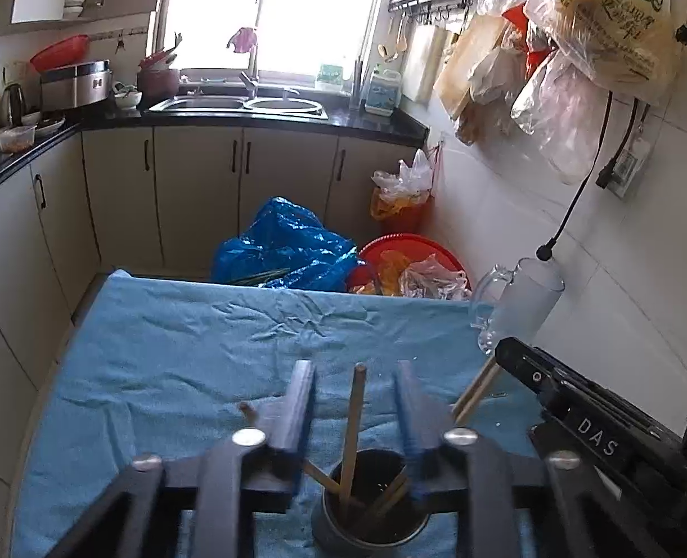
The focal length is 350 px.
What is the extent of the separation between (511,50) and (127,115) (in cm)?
135.8

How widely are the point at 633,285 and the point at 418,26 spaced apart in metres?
1.46

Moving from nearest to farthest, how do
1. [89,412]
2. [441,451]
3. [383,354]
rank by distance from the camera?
1. [441,451]
2. [89,412]
3. [383,354]

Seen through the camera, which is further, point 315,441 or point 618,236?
point 618,236

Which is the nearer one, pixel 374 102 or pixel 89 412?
pixel 89 412

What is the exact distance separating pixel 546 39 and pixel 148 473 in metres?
0.79

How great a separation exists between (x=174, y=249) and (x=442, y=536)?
59.46 inches

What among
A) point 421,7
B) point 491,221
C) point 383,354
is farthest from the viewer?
point 421,7

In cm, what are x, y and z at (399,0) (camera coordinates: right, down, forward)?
(24.3, -128.6, 120.2)

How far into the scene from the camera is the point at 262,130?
1.20 m

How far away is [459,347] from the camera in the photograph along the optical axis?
0.50 metres

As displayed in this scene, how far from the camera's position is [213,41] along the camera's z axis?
1.42 meters

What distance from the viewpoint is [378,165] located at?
134.6 cm

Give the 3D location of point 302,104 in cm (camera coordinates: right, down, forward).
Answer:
(-19.0, -78.4, 141.7)

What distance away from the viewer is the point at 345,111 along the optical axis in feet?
4.95

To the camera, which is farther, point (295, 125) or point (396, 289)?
point (295, 125)

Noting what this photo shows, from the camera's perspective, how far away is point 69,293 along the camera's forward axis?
3.676ft

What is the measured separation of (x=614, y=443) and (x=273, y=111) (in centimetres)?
141.9

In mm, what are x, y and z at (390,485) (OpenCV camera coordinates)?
(36, 161, 234)

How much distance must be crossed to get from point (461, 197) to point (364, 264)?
0.46 meters

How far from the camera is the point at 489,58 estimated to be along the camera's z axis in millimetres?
692

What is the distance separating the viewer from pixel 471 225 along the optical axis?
3.176ft

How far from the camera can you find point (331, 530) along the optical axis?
0.21 meters
